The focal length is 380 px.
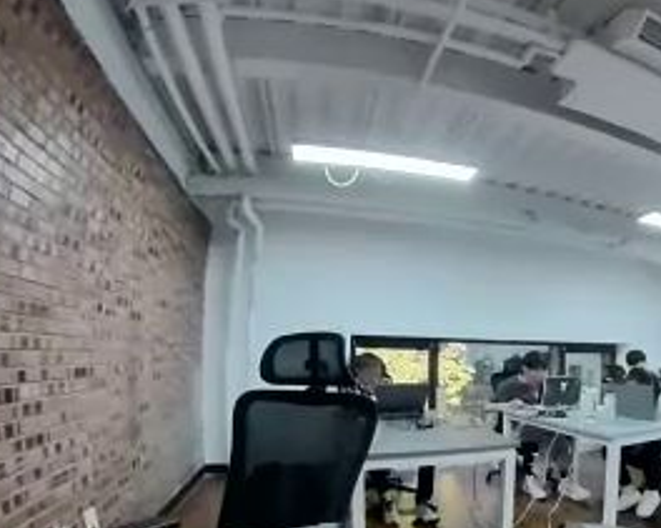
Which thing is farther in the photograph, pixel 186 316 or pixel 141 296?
pixel 186 316

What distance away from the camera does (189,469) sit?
287.7 cm

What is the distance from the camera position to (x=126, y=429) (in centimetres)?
200.5

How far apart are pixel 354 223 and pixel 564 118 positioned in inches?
86.85

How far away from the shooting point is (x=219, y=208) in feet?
11.712

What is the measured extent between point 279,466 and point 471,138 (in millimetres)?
2857

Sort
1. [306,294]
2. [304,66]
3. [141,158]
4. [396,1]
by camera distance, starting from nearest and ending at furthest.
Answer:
1. [396,1]
2. [304,66]
3. [141,158]
4. [306,294]

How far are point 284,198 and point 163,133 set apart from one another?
1.048m

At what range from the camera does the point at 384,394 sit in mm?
2154

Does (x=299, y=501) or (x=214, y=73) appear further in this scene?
(x=214, y=73)

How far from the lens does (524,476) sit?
2.504 m

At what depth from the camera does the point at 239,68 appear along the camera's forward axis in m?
2.114

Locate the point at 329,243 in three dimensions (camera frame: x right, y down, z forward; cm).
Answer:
(-1.5, -19.5, 379.3)

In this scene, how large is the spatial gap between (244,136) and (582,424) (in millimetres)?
2795

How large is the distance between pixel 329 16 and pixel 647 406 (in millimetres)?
2656

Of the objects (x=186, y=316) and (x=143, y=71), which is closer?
(x=143, y=71)

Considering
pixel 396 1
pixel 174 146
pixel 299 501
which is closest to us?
pixel 299 501

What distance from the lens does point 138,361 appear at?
2.261 meters

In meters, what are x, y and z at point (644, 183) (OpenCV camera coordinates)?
(2.937, -0.949, 2.892)

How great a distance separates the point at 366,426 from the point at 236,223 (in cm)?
266.5

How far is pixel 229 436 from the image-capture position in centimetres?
337.4

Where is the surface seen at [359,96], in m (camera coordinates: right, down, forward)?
(0.160, -1.196, 2.714)

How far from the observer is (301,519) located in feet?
2.996
